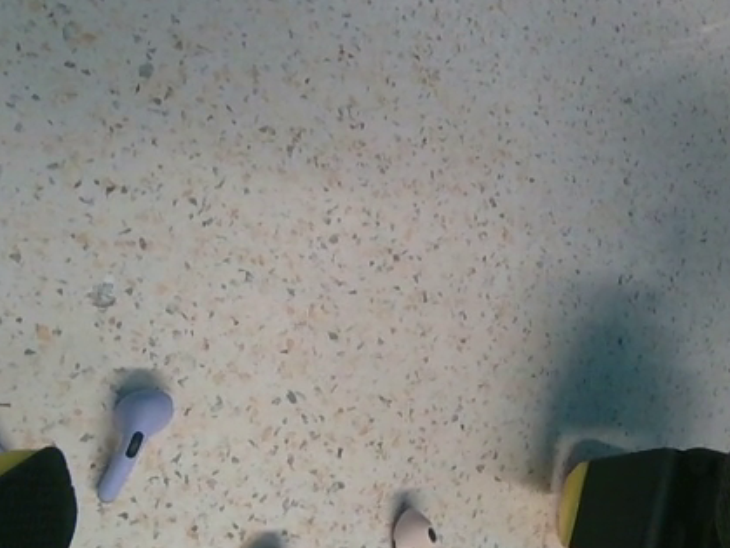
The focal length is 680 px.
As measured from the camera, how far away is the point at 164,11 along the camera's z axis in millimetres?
215

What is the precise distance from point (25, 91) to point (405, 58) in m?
0.14

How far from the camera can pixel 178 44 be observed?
0.22m

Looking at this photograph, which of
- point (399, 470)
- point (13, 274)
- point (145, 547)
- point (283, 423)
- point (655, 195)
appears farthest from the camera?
point (655, 195)

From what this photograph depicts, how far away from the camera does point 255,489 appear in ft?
0.76

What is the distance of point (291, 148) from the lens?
24.0 cm

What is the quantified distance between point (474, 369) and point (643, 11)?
231 mm

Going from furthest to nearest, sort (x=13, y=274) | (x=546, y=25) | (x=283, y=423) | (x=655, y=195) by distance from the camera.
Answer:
(x=655, y=195) → (x=546, y=25) → (x=283, y=423) → (x=13, y=274)

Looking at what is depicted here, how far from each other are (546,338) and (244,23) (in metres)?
0.19

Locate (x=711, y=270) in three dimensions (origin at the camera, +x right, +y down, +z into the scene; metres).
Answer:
(0.208, -0.002, 0.400)

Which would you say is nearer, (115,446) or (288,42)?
(115,446)

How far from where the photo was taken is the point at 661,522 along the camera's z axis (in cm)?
24.2

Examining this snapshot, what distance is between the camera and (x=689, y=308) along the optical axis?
1.259 ft

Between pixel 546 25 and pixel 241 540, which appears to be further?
pixel 546 25

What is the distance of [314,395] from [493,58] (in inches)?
6.63

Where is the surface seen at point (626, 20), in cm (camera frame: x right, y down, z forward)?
(14.2, -13.8, 35.6)

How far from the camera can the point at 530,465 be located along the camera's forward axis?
0.31 m

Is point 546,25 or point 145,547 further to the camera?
point 546,25

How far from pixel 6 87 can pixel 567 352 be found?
0.833 feet

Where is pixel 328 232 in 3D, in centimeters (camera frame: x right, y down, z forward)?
(-1.3, -1.5, 24.9)

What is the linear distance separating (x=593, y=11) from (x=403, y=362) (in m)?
0.21

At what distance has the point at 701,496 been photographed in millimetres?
242

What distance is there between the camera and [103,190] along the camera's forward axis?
20.4 cm
